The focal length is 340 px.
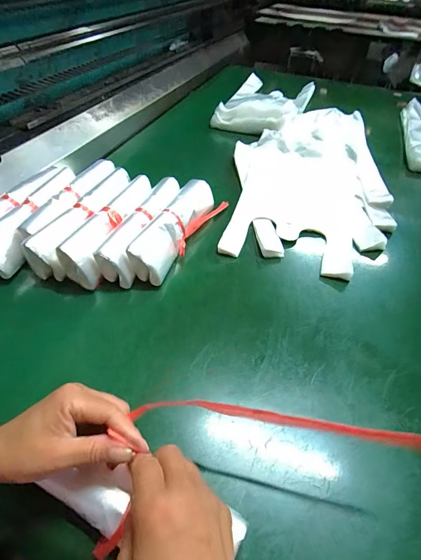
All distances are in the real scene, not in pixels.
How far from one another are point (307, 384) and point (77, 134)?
1.963ft

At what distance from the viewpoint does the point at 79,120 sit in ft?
2.12

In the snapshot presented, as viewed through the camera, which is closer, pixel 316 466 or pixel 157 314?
pixel 316 466

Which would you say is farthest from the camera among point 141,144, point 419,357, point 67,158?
point 141,144

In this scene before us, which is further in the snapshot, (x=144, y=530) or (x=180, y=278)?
(x=180, y=278)

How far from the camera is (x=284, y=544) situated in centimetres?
28.1

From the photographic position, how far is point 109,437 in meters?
0.26

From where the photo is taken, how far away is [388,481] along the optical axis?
31.4cm

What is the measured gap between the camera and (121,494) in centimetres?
27.1

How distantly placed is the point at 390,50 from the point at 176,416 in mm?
1371

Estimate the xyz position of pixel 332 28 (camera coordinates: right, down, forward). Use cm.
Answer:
(43.0, -88.3, 118.0)

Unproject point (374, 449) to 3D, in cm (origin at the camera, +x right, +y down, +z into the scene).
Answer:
(16.1, 16.7, 33.1)

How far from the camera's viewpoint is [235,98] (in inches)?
35.53

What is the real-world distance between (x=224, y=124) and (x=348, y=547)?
0.80m

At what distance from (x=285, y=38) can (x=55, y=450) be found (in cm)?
144.9

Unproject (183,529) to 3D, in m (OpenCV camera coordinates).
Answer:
(-0.016, 0.152, 0.204)

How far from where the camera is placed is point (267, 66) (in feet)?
4.43

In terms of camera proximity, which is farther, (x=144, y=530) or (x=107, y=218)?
(x=107, y=218)

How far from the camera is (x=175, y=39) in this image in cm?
91.9

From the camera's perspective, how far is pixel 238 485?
31.0 centimetres

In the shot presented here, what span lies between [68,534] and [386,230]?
0.58 metres

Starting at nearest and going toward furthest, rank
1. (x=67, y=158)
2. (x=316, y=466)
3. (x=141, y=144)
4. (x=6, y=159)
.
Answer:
(x=316, y=466) < (x=6, y=159) < (x=67, y=158) < (x=141, y=144)

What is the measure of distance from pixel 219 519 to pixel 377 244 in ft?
1.48
